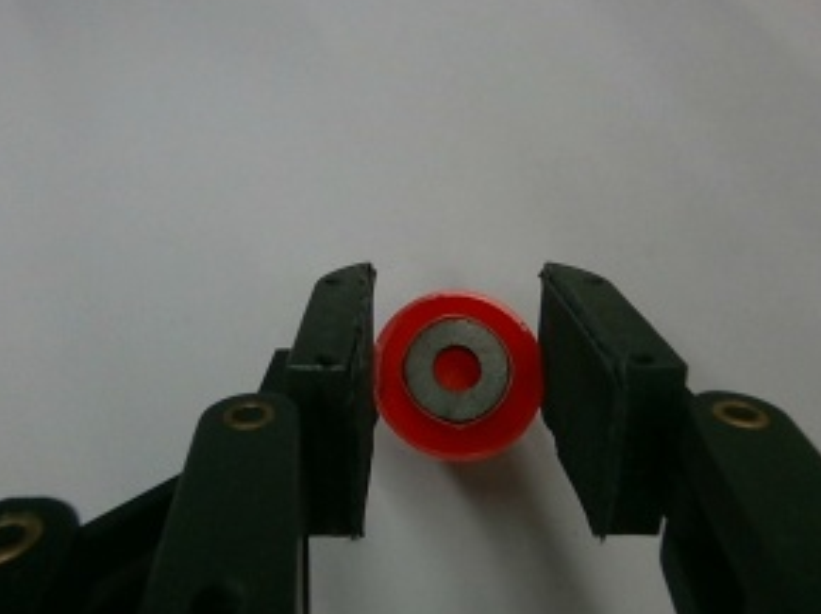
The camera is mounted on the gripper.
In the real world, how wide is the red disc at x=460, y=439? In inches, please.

0.9

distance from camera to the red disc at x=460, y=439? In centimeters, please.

9.0

